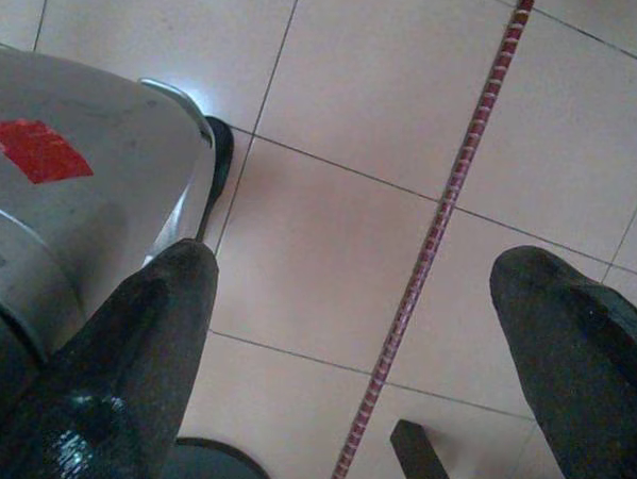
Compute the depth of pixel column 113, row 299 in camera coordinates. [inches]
about 2.7 inches
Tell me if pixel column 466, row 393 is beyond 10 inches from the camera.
yes
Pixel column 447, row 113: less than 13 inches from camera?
no
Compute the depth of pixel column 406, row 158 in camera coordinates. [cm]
about 61.3 centimeters
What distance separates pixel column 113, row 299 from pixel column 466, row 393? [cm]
about 73.3 centimeters
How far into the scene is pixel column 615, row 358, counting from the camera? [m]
about 0.062 meters
